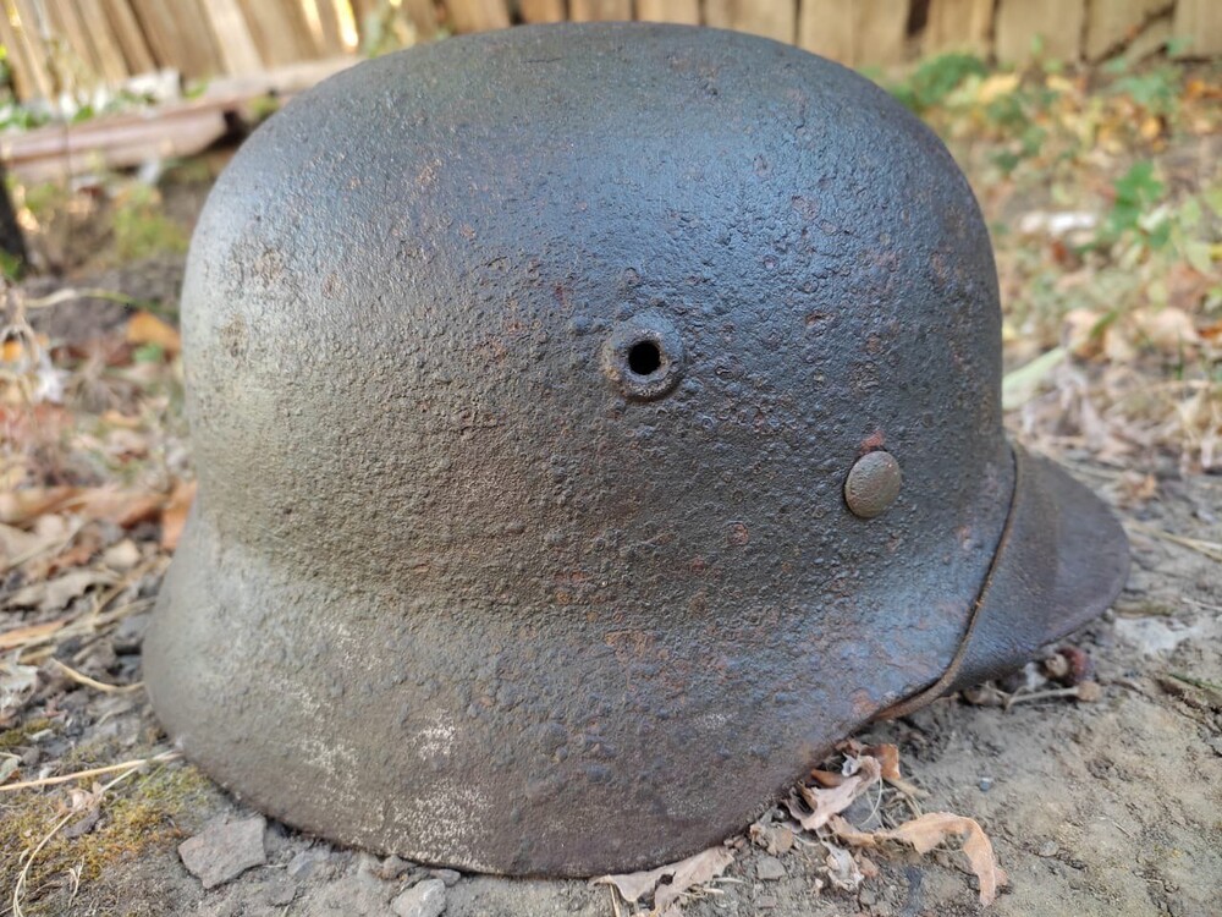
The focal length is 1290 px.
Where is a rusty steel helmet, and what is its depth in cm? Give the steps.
Position in the image: (594, 449)
Edges: (154, 625), (997, 302)
Size in the image = √((997 − 154)² + (625 − 302)²) = 903 px
Actual size ≈ 24.6 cm
Distance from the camera = focal length × actual size / size in the image = 1290 × 24.6 / 903 = 35.1 cm
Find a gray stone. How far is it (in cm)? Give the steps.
Position in the image: (224, 851)
Edges: (185, 866), (267, 825)
Size in the image = √((267 − 185)² + (866 − 825)²) = 92 px
Actual size ≈ 2.5 cm
Distance from the camera = focal length × actual size / size in the image = 1290 × 2.5 / 92 = 35.1 cm
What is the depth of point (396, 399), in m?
0.345
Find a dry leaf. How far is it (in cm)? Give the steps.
Position in the image: (931, 839)
Edges: (834, 816), (1005, 873)
Size in the image = √((1005 − 834)² + (873 − 816)²) = 180 px
Actual size ≈ 4.9 cm
Distance from the camera = focal length × actual size / size in the image = 1290 × 4.9 / 180 = 35.1 cm
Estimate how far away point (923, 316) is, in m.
0.360
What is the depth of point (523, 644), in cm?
35.6
